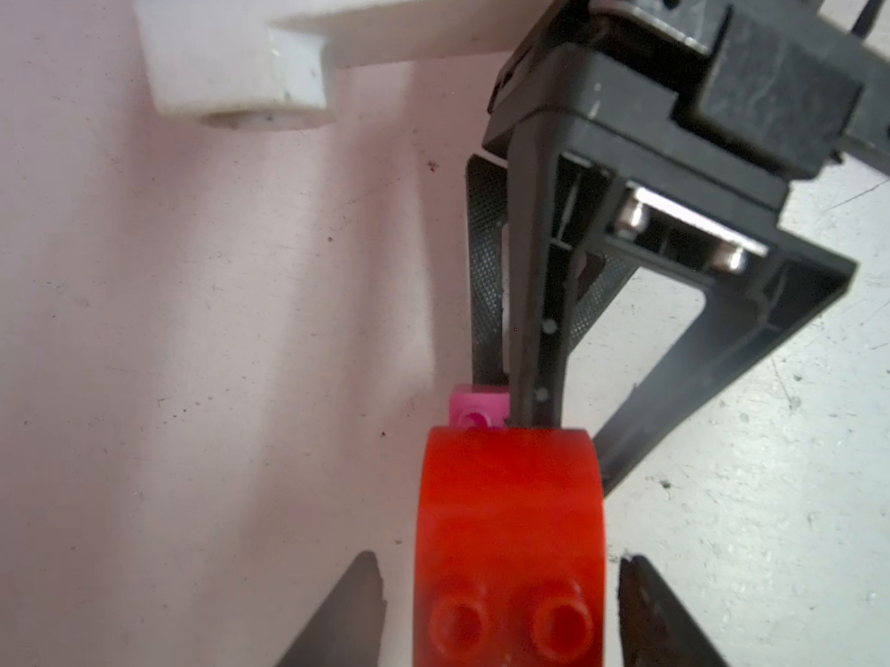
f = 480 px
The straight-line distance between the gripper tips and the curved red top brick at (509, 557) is 27 millimetres.
